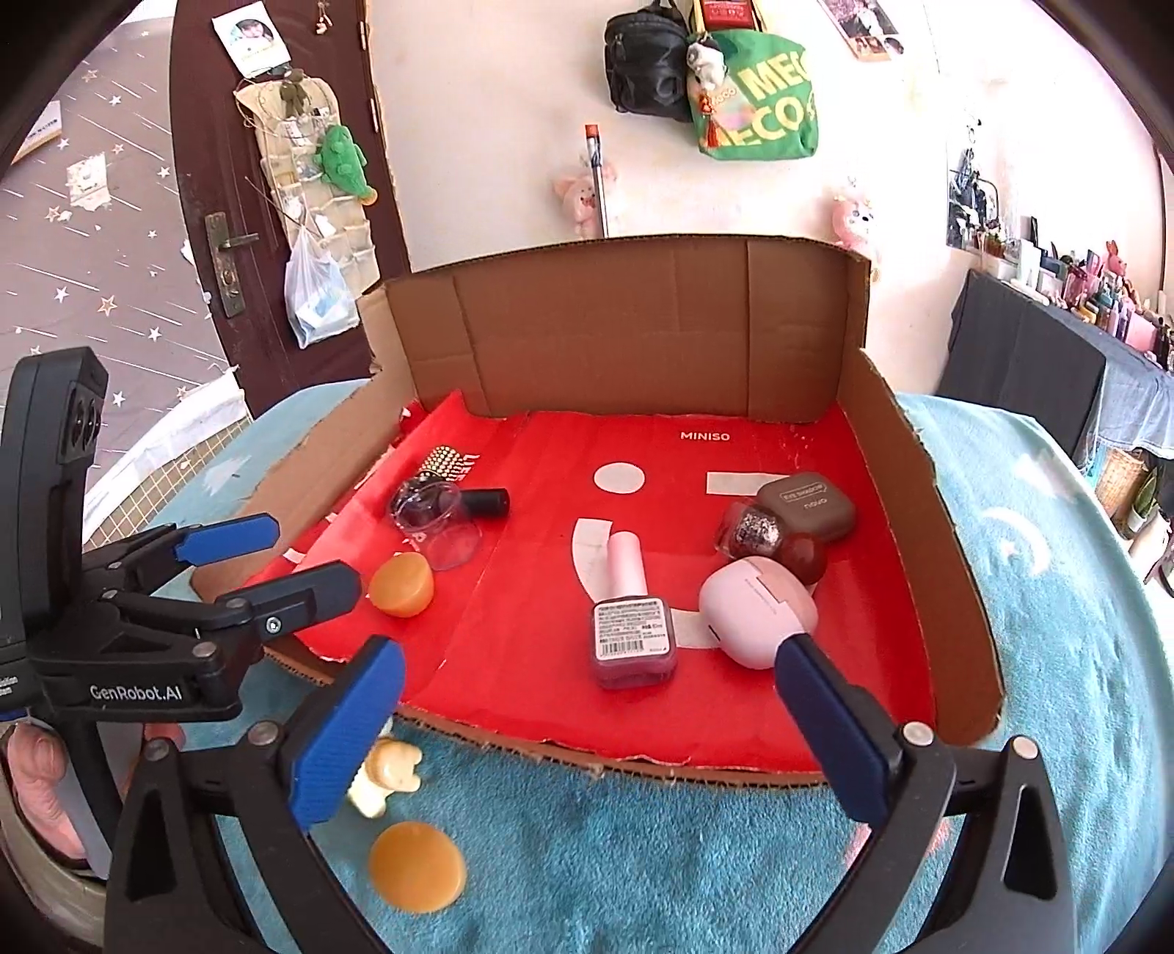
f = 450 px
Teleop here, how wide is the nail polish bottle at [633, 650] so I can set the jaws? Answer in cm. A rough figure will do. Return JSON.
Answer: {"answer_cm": 3}
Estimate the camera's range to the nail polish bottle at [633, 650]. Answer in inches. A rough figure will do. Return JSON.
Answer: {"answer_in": 7}
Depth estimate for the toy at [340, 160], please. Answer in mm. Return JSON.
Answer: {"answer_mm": 753}
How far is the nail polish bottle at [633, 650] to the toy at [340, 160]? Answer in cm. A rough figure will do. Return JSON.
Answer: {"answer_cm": 129}
